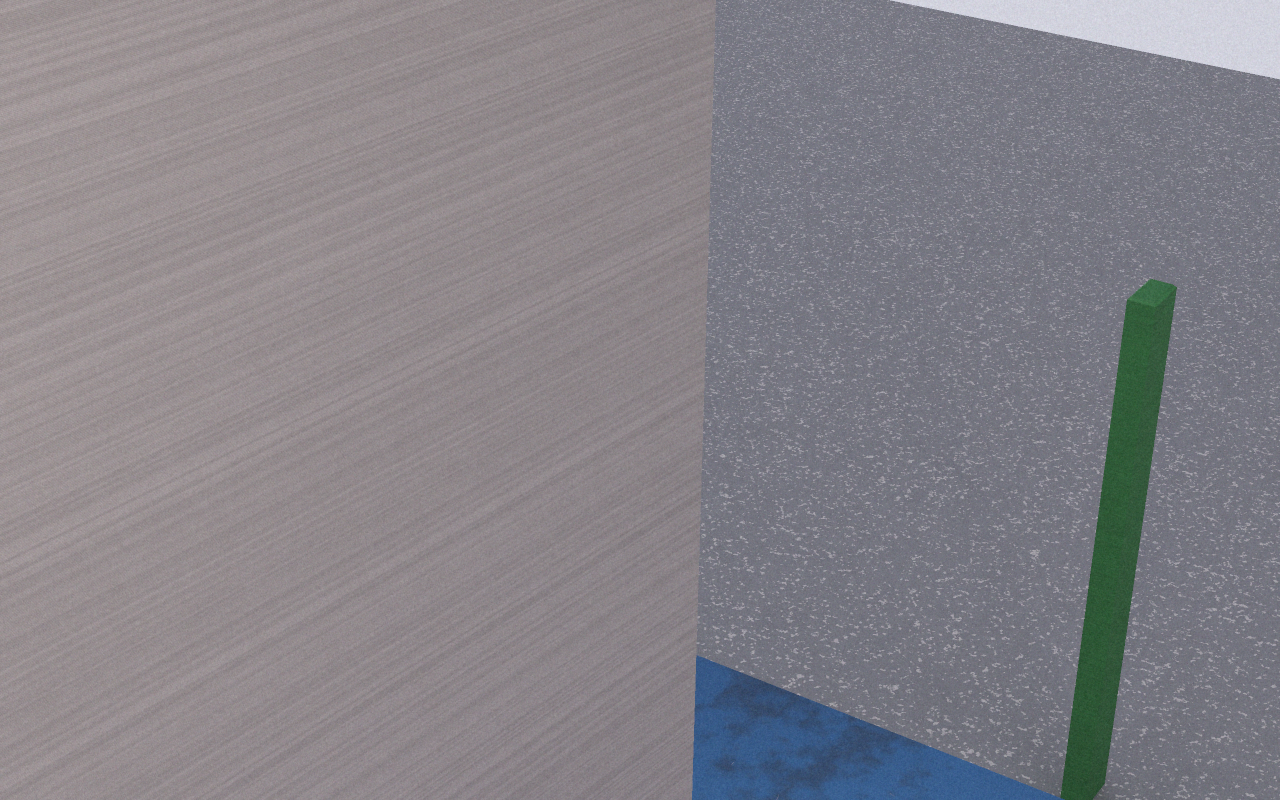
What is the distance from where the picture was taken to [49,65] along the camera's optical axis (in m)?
0.352

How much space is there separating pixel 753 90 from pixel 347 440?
434.0cm

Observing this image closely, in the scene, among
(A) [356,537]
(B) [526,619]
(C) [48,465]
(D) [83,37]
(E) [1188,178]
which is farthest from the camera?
(E) [1188,178]

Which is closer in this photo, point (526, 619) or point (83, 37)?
point (83, 37)

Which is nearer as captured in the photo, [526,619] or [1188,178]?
[526,619]

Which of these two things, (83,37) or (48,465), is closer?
(83,37)

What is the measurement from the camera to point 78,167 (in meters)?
0.363

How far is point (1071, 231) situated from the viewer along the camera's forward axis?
13.245 ft

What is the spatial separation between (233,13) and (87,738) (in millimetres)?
142

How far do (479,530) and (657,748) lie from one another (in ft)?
0.400

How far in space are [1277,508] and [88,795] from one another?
9.587 feet

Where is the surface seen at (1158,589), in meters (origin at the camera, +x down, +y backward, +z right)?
(0.264, -2.939, 0.722)

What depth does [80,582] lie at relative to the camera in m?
0.394

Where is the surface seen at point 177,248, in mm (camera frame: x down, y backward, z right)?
(-28, -387, -85)

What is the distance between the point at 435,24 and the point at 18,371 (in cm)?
11.1

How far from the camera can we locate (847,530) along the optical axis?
3.067 metres

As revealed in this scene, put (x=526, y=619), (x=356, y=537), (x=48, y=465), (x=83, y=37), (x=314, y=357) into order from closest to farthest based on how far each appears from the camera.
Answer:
(x=83, y=37), (x=48, y=465), (x=314, y=357), (x=356, y=537), (x=526, y=619)

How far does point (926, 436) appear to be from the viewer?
3.318 m

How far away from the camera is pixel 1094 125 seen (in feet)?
14.904

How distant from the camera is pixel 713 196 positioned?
416.8 centimetres

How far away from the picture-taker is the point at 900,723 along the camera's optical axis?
2.660 metres

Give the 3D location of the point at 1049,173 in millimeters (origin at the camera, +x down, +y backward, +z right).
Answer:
(-461, -4297, 834)

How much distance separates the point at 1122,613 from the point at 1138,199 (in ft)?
6.340
